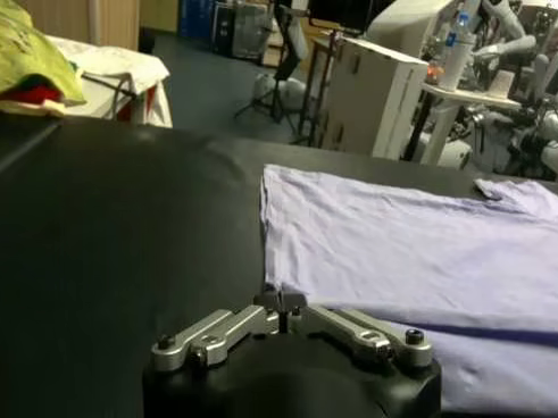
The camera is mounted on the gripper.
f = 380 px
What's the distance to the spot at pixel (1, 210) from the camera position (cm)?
~35.0 centimeters.

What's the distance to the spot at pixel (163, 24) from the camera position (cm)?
~661.3 centimeters.

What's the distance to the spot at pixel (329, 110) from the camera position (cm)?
~185.6 centimeters.

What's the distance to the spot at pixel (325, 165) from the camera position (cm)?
~64.1 centimeters.

